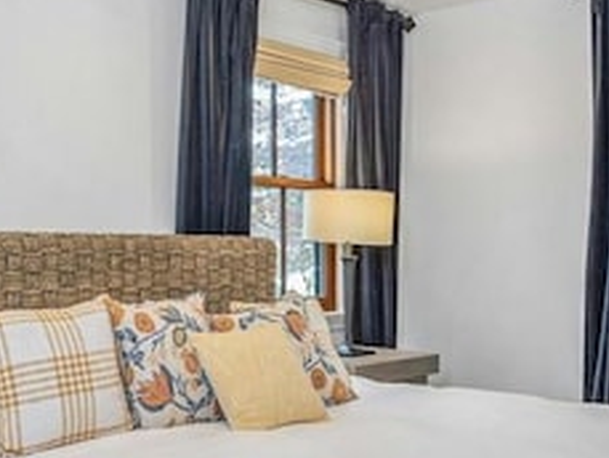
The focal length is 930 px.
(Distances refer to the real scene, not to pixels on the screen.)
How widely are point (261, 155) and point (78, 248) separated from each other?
5.09 ft

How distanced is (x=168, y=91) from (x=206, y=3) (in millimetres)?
405

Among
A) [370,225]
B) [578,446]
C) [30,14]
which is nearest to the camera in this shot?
[578,446]

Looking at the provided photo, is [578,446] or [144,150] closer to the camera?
[578,446]

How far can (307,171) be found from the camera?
5011mm

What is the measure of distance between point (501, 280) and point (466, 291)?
211 millimetres

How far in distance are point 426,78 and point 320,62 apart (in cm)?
76

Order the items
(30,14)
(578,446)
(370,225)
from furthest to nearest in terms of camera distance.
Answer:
(370,225) > (30,14) > (578,446)

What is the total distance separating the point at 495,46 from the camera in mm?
5114

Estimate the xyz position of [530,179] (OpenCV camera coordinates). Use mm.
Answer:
(1140, -234, 4957)

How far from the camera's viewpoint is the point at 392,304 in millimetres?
5109

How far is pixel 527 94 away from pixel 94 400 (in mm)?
3207

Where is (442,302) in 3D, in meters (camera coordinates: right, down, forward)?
(0.75, 0.42, 5.23)

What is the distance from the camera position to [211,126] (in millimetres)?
4088

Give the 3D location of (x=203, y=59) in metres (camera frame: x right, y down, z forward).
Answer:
(-0.44, -0.71, 4.08)

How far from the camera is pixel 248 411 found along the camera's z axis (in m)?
2.67

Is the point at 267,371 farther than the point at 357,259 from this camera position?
No

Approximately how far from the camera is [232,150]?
13.8 ft

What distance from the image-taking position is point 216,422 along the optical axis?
2771 millimetres

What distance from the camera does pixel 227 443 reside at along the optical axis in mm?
2388

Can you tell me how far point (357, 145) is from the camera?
4.98 m

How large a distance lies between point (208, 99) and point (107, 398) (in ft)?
6.00
